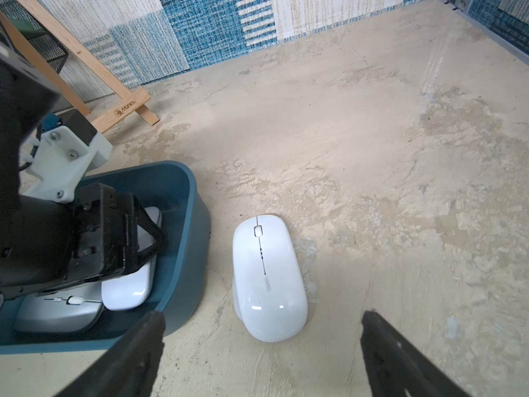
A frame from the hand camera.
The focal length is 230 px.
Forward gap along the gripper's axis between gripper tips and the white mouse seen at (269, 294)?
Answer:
0.069 meters ahead.
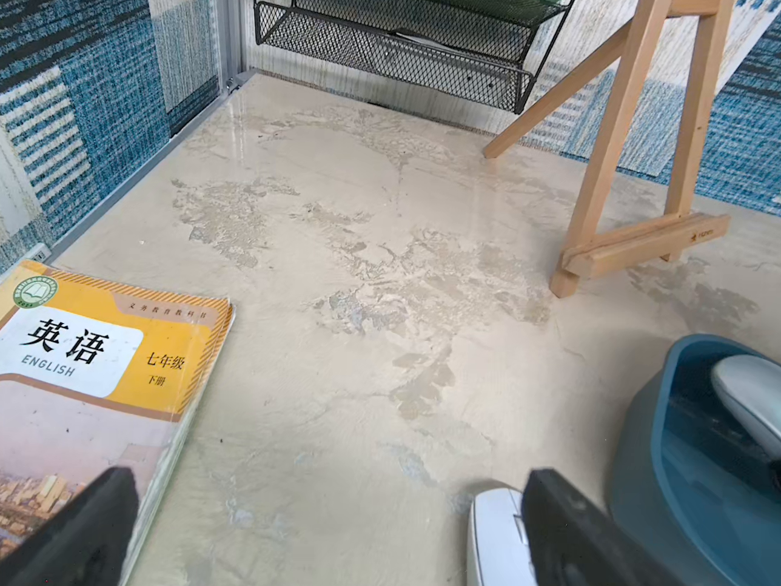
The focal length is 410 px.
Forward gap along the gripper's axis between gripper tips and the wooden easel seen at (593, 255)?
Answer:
0.233 meters ahead.
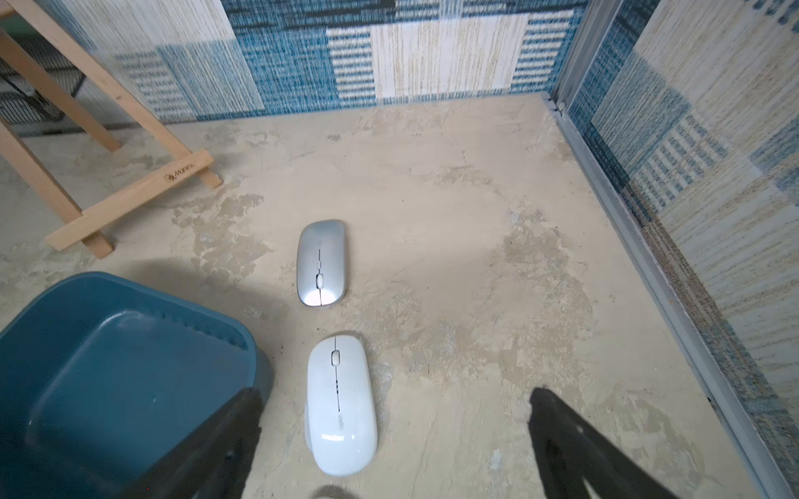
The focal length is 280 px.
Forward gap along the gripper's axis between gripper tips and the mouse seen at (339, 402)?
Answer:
0.102 meters ahead.
